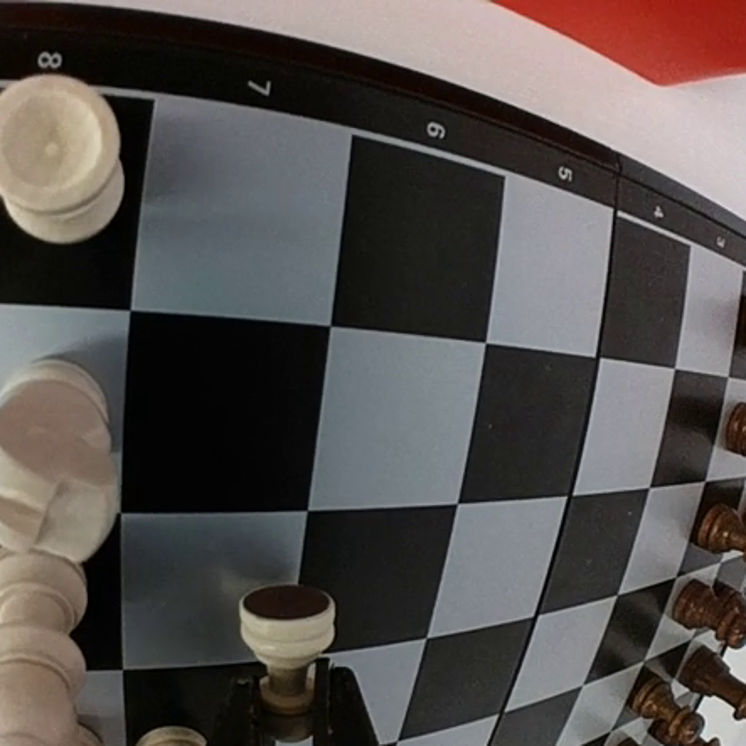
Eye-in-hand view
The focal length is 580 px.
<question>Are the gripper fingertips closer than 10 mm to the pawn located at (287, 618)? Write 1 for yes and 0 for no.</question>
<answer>0</answer>
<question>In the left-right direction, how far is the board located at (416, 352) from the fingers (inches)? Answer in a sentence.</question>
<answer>The left/right displacement of the board located at (416, 352) relative to the tool tip is 1 in right.</answer>
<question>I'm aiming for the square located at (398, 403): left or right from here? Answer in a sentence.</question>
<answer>In this image, the square located at (398, 403) sits on the gripper's right.</answer>
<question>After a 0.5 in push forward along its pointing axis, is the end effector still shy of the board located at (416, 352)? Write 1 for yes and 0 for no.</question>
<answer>1</answer>
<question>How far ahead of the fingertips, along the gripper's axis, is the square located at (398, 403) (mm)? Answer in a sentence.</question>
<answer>The forward distance from the fingertips along the gripper's pointing direction to the square located at (398, 403) is 28 mm.</answer>
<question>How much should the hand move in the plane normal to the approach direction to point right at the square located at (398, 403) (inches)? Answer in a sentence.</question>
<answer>To line the gripper up with the square located at (398, 403) in its own frame, it should move 1 in right and 2 in up.</answer>
